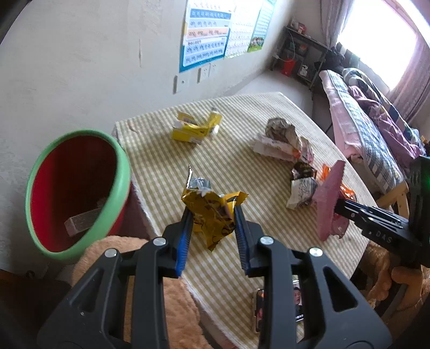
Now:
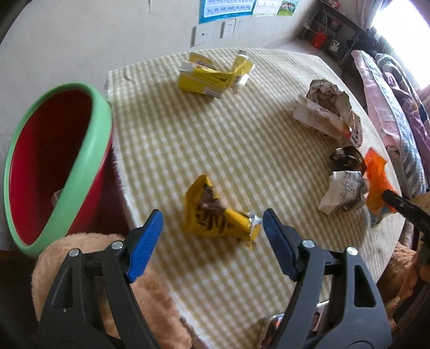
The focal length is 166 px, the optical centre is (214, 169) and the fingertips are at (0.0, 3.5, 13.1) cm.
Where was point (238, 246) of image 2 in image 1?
[222, 237]
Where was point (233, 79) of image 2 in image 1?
[209, 130]
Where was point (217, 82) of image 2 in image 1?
[198, 133]
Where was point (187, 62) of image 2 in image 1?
[177, 121]
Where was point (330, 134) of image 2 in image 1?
[284, 158]
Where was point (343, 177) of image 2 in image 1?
[299, 183]
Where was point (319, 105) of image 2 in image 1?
[271, 139]
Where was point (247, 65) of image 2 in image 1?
[218, 118]
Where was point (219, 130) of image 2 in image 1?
[202, 166]
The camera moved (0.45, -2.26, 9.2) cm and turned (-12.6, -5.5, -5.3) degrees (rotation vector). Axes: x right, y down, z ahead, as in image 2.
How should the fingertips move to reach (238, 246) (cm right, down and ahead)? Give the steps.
Match in image 1: (222, 237)
Lens distortion: small
With the camera's turn undone = (222, 237) rotated by (12.6, 5.5, 5.3) degrees = (233, 199)
Disparity in y = 199 − 246 = -47 px
Pixels from centre = 199 − 169 = 30 px
Depth = (focal length × move down − pixels from centre × move ahead) ÷ disparity = (166 × (-2.26) − 30 × 9.2) ÷ (-47) = (-375.16 − 276) ÷ (-47) = -651.16 ÷ (-47) = 13.9 cm
Right of the camera ≈ 2.2 cm
Down from the camera ≈ 7.1 cm
Offset = (right, down, depth) − fingertips = (2.2, 7.1, 13.9) − (0.0, 3.5, 13.1) = (2.2, 3.6, 0.8) cm
If I closed now, would that point be between the fingertips? no
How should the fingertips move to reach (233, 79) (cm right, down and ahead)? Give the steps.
Match in image 1: (209, 130)
Lens distortion: too large to triangulate
Estimated depth ≈ 17.8 cm
Right of the camera ≈ 2.4 cm
Down from the camera ≈ -10.8 cm
Offset = (right, down, depth) − fingertips = (2.4, -10.8, 17.8) − (0.0, 3.5, 13.1) = (2.4, -14.3, 4.7) cm
If I closed now, would that point be between the fingertips? no
